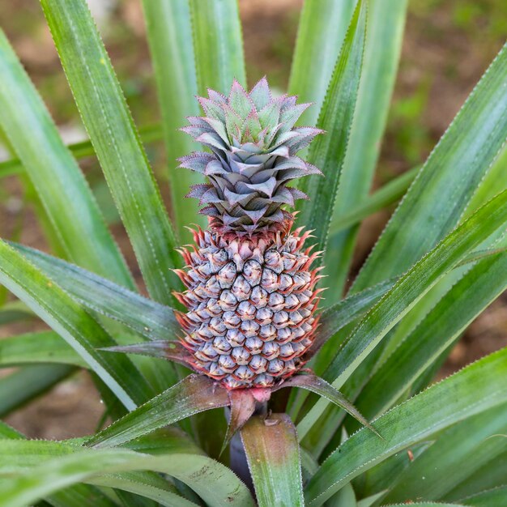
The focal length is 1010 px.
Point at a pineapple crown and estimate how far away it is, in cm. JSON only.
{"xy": [249, 159], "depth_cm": 62.9}
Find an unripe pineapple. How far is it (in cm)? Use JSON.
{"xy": [249, 241], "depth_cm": 64.5}
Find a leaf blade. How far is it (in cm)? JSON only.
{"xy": [164, 411], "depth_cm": 63.3}
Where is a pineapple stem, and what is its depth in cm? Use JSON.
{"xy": [240, 449], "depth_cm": 72.3}
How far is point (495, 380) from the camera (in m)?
0.56
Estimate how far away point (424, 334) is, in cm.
72.4
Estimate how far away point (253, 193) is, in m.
0.62
